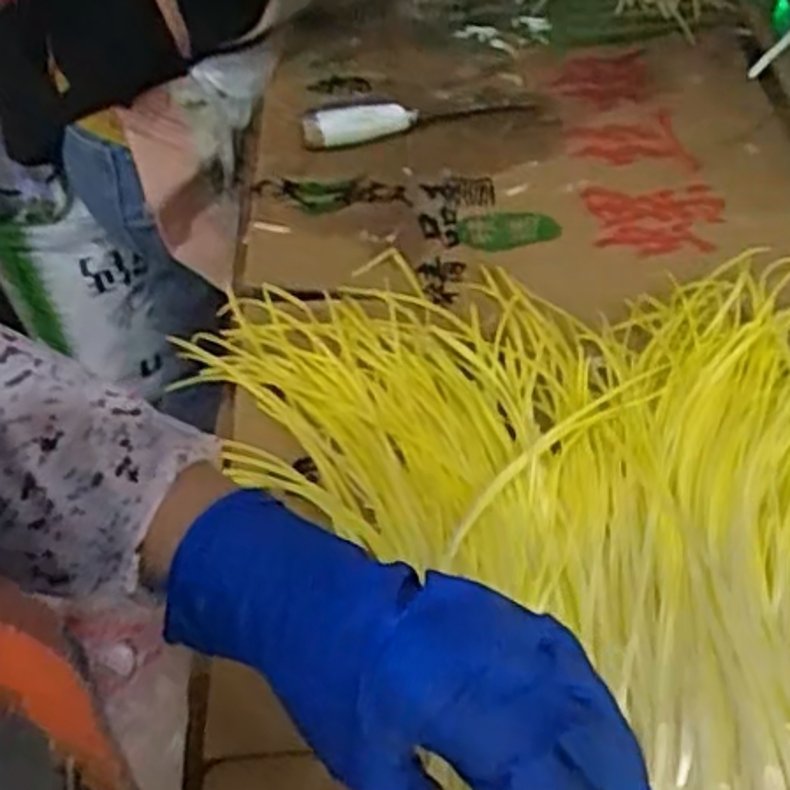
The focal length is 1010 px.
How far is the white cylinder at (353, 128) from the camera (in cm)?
81.5
